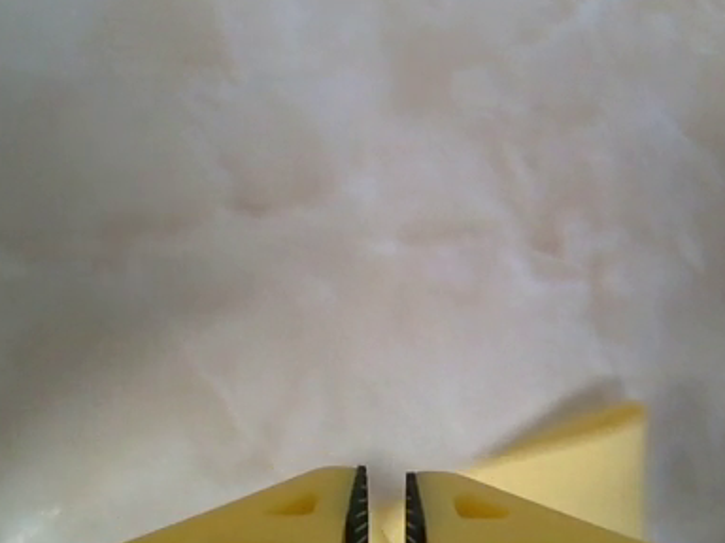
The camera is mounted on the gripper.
Which one is farther, camera-wise: the spot at pixel column 320, row 42 or the spot at pixel column 565, row 355? Answer in a sentence.
Answer:
The spot at pixel column 565, row 355 is farther.
Taking the spot at pixel column 61, row 223 as the reference, how far behind it is the spot at pixel column 395, row 144 in depth? Tell me briefly.
Answer:
Close to 3.7cm.
If you stretched a string from the spot at pixel column 540, row 149 straight to the spot at pixel column 489, row 308, how long would it be? Answer in a sentence.
Answer:
I get 3.9cm.
From the spot at pixel column 61, row 223, how far is the spot at pixel column 565, row 355? Tell me briefly.
Answer:
About 12.0cm, straight-line.
How far away from the viewer does the spot at pixel column 540, row 149 sit? Answer in a sentence.
Answer:
I'd estimate 16.8cm.
From where this photo was taken, how far away is the spot at pixel column 595, row 432? Answer in a sentence.
Answer:
I'd say 18.0cm.
Compute the norm of the vector from the spot at pixel column 595, row 432 to the spot at pixel column 395, row 144. Tell me briefly.
Answer:
Around 9.0cm.
